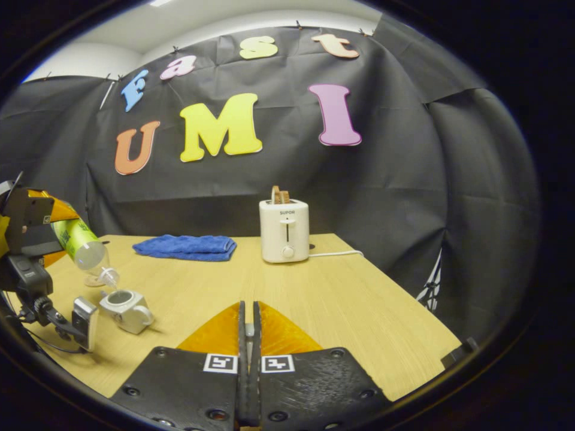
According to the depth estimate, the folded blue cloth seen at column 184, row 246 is 53 centimeters from the camera.
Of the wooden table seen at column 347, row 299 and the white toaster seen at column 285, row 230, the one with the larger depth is the white toaster.
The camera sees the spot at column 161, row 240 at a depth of 59 centimeters.
